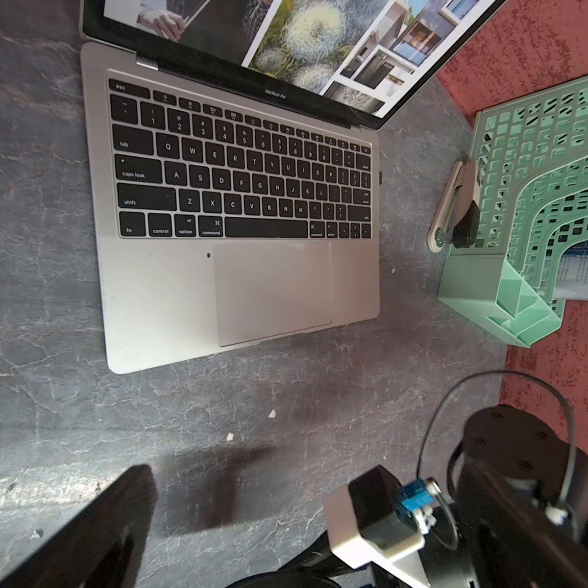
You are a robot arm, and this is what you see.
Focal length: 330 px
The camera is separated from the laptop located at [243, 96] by twenty-nine centimetres.
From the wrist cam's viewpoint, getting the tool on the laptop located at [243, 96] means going up.
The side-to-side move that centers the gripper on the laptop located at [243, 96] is six centimetres left.
